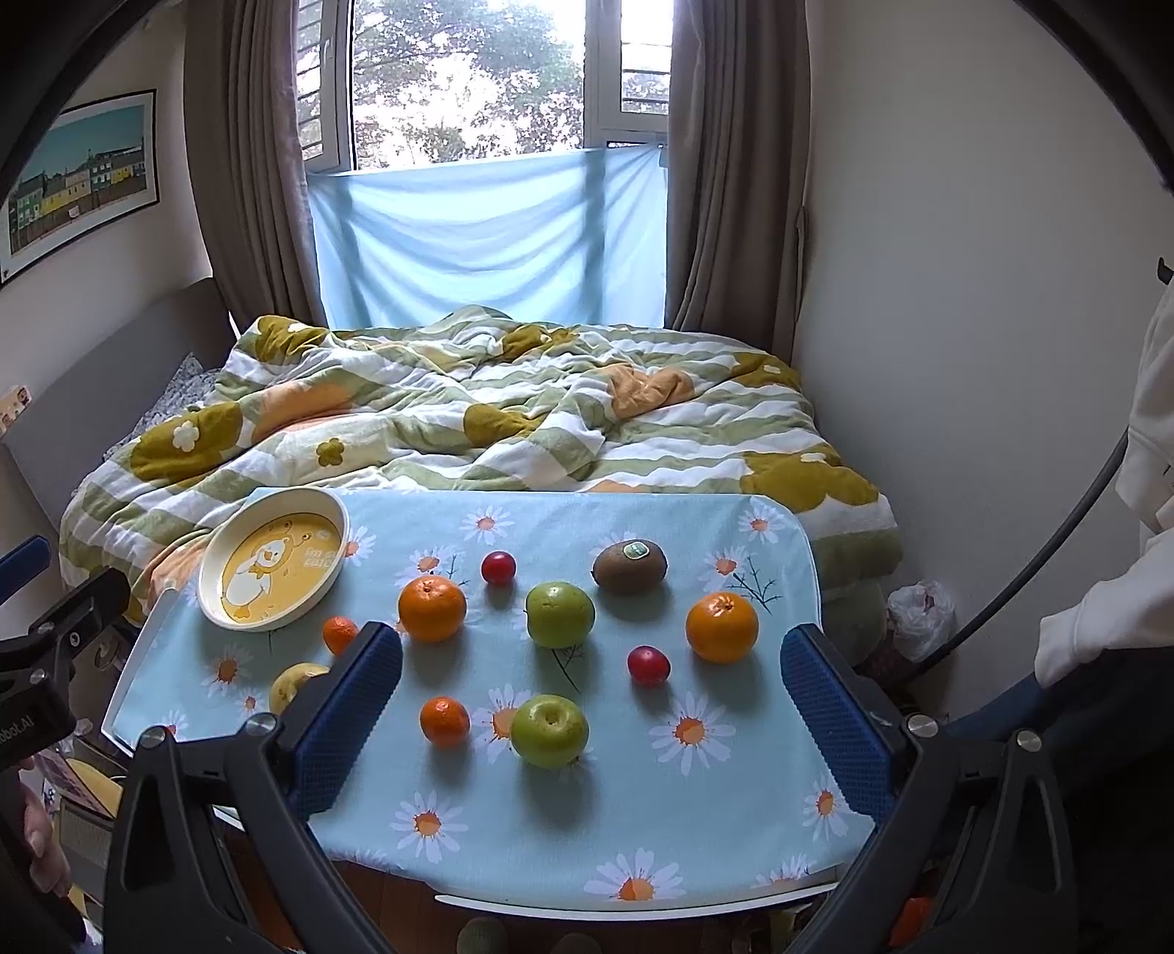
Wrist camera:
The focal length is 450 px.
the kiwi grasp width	6.5 centimetres
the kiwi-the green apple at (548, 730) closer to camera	The green apple
